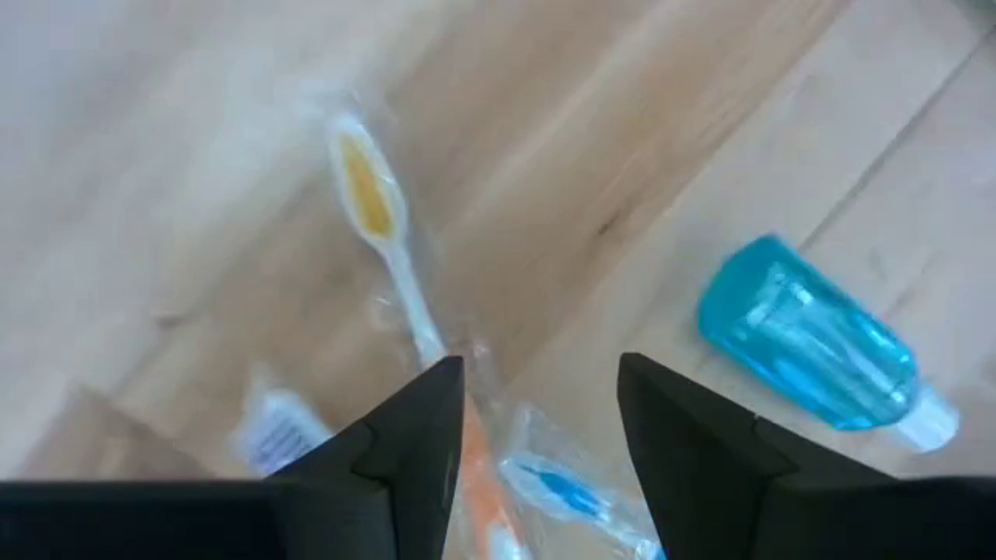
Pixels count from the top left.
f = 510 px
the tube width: 1.3 inches.
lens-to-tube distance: 5.6 inches.
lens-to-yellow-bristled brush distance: 5.2 inches.
